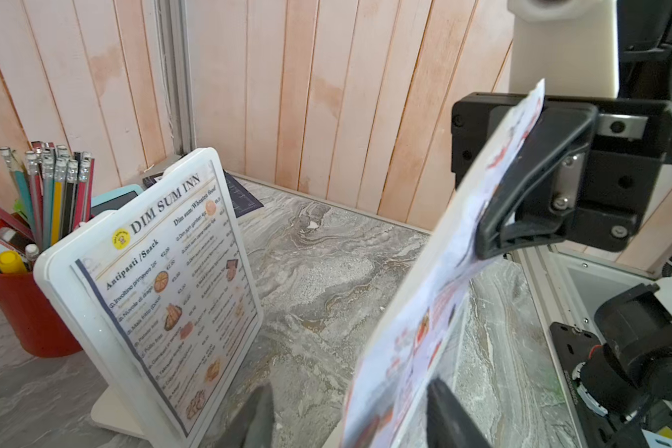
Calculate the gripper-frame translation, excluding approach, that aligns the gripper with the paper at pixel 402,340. 1.4 centimetres to the right and 1.9 centimetres up.
